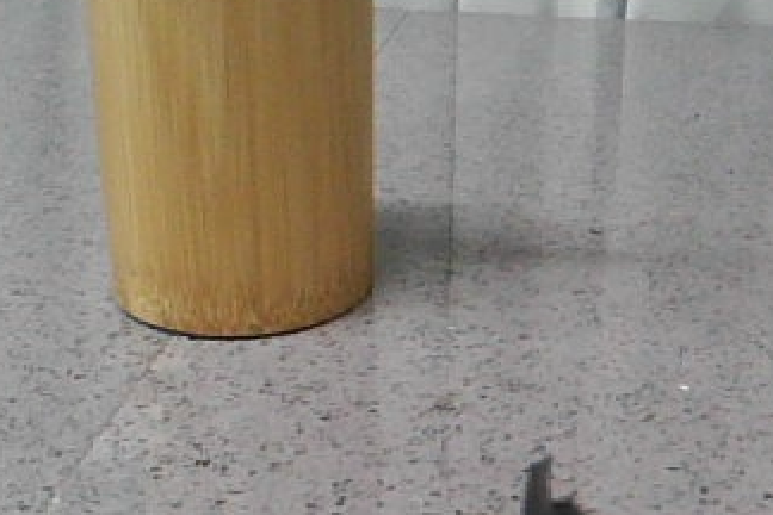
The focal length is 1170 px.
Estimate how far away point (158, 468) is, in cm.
28.2
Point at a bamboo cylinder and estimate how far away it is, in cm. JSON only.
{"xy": [227, 84], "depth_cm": 31.3}
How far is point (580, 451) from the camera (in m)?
0.29
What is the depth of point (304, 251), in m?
0.34
